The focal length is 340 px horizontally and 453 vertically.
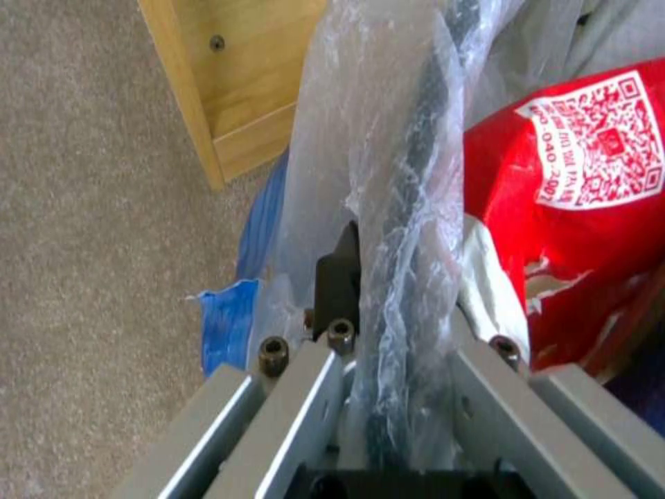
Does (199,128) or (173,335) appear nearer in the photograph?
(199,128)

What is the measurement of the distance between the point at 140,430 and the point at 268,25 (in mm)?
333

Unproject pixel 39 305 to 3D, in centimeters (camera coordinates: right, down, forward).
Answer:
(-29.8, 4.4, 33.8)

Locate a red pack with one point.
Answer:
[575,208]

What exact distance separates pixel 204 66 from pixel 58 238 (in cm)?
21.0

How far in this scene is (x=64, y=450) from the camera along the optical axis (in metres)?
0.323

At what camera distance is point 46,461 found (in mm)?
319

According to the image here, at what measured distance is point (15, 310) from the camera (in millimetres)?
333

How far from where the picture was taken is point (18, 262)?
1.117 feet

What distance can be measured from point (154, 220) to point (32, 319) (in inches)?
5.34

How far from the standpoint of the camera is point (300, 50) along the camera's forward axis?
13.44 inches

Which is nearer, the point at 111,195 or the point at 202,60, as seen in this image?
the point at 202,60

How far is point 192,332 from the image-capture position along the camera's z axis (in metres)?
0.363

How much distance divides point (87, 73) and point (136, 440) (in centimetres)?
31.2

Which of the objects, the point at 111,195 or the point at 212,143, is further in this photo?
the point at 111,195

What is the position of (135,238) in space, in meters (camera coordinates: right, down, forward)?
(-0.216, -0.008, 0.366)

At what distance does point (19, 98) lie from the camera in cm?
36.6

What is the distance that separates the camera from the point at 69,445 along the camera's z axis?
32.4cm
